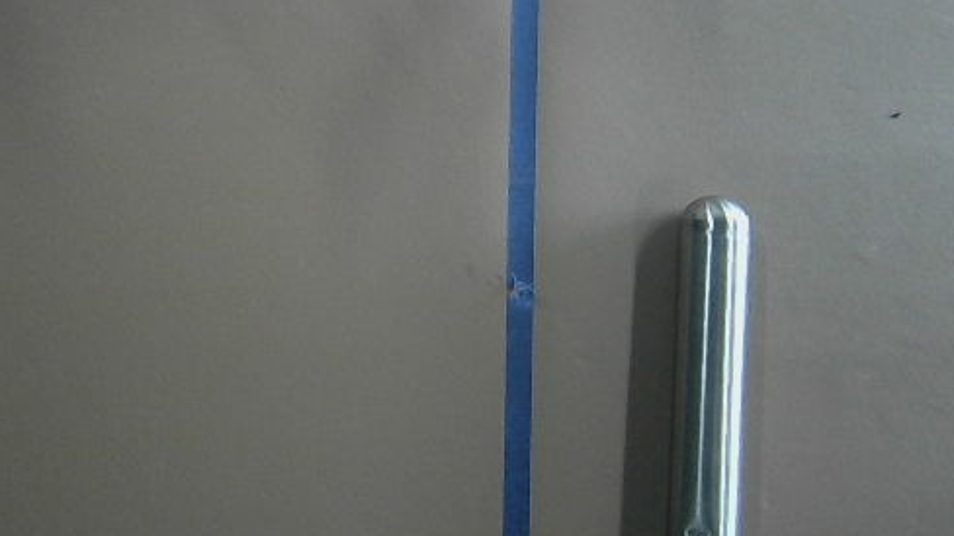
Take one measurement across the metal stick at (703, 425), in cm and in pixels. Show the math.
Actual size ≈ 2.4 cm
Opposite edges: (674, 424), (743, 427)
Apparent size = √((743 − 674)² + (427 − 424)²) = 69 px
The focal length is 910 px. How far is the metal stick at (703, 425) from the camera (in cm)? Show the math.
Depth = focal length × actual size / apparent size = 910 × 2.4 / 69 = 31.7 cm
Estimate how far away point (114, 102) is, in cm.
33.9
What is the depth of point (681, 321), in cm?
33.0
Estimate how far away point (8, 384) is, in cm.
34.2
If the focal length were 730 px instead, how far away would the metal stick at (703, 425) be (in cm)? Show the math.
Depth = focal length × actual size / apparent size = 730 × 2.4 / 69 = 25.4 cm
